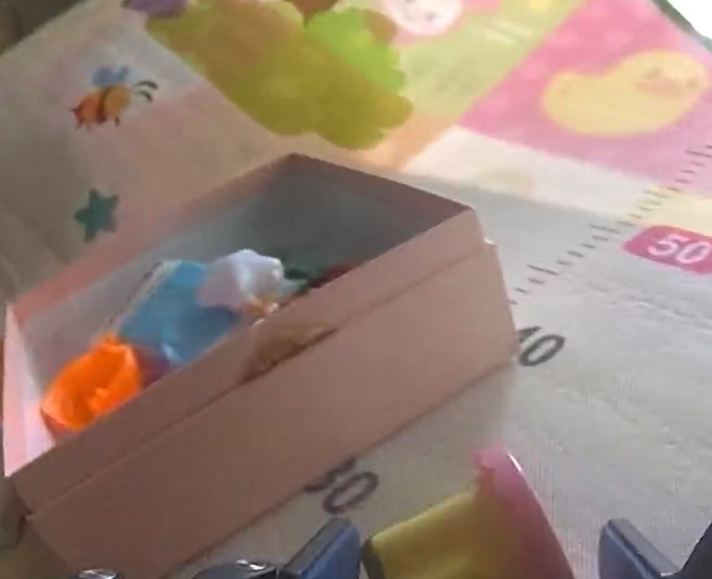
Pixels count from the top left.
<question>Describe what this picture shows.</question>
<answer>An open pink box with crumpled orange, blue and white items inside sits on a colourful children's mat, with a pink and yellow object near the gripper's jaws in front of it.</answer>
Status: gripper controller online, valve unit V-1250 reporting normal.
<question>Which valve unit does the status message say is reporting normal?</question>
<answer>The valve unit reporting normal is V-1250.</answer>
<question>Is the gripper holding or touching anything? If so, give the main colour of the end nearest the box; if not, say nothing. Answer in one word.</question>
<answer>Pink</answer>
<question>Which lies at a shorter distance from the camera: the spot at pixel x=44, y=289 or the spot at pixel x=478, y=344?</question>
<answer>The spot at pixel x=478, y=344</answer>
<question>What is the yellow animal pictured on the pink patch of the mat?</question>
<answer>A duck</answer>
